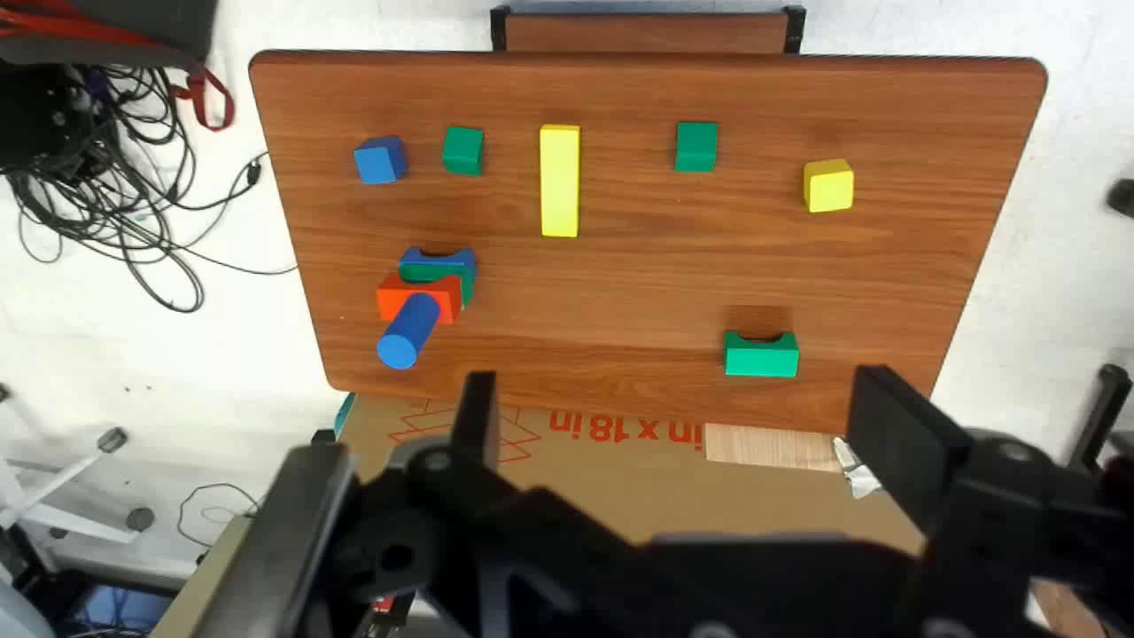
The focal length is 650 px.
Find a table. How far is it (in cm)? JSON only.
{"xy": [638, 284], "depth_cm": 57.2}
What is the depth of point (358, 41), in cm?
120.7
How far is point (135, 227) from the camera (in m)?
1.484
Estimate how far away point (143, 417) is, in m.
1.863
